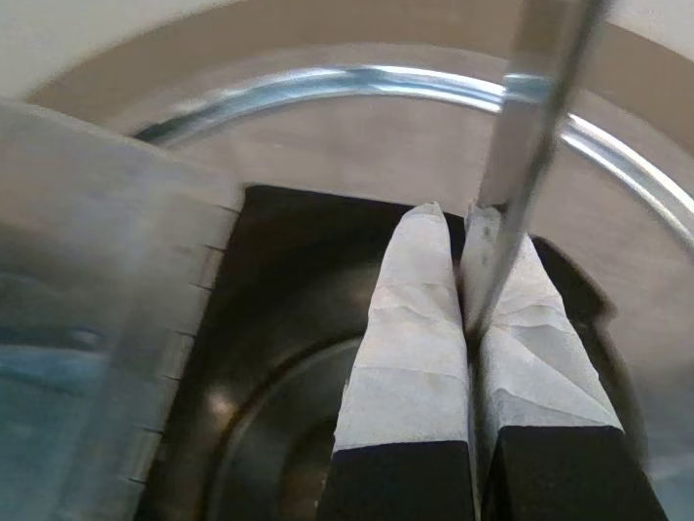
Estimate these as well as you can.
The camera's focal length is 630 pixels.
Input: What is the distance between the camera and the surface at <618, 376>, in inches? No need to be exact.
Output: 6
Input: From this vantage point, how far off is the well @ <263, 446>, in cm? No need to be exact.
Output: 17
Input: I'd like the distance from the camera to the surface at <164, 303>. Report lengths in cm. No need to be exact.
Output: 17
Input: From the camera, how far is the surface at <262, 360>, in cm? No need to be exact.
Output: 17
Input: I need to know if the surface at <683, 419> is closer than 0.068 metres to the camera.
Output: no
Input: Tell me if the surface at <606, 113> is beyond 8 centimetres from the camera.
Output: yes
